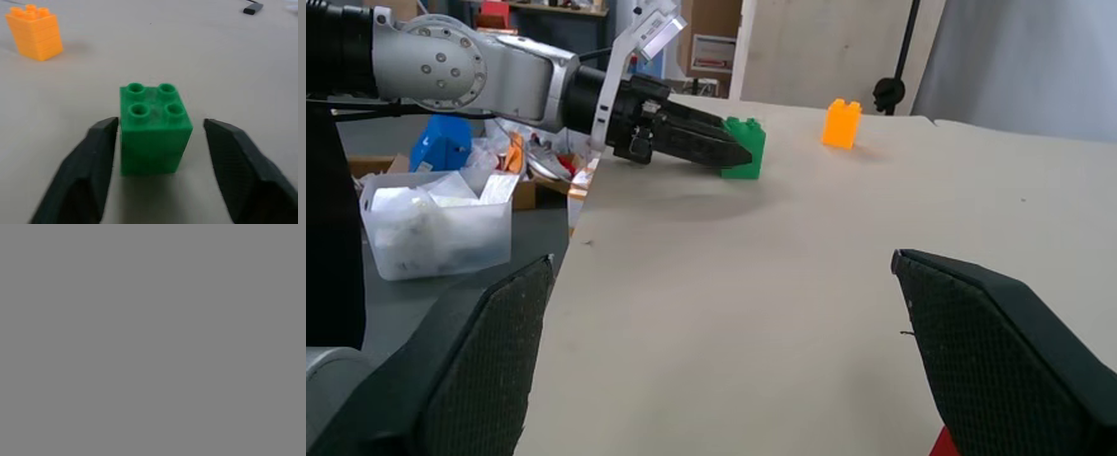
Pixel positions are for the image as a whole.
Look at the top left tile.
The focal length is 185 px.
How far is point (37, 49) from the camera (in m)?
0.18
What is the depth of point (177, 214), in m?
0.09
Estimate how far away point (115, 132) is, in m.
0.09
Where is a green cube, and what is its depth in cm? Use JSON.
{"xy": [155, 128], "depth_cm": 8.2}
